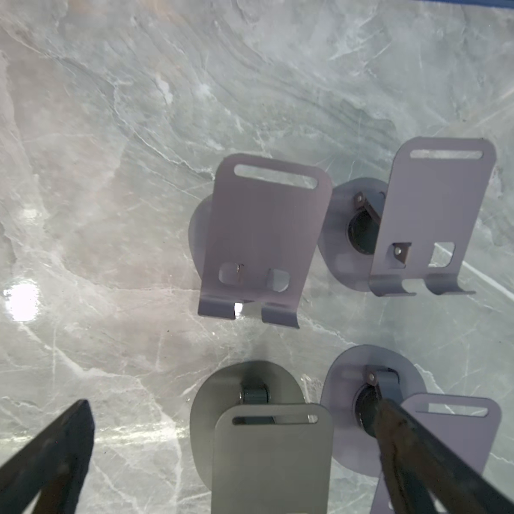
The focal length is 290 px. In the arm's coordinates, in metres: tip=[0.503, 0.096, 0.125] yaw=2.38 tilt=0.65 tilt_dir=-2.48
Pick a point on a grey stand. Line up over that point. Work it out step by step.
Grey stand: pixel (270, 444)
Where the gripper would land: (218, 356)
Gap right in the image ~ 0.023 m
Gap up in the image ~ -0.028 m
Image right, in the arm's axes = (cos(yaw), sin(yaw)) = (cos(2.38), sin(2.38)) = (-0.724, 0.690)
Image up, in the arm's axes = (-sin(yaw), cos(yaw)) = (-0.690, -0.724)
Move = gap right * image right + gap up * image up = 0.023 * (-0.724, 0.690) + (-0.028) * (-0.690, -0.724) = (0.003, 0.036) m
Goal = tip + move = (0.503, 0.096) + (0.003, 0.036) = (0.506, 0.132) m
Distance to move = sqrt(0.003**2 + 0.036**2) = 0.036 m
Lined up to begin with (within 0.02 m)? 0.036 >= 0.02, so no
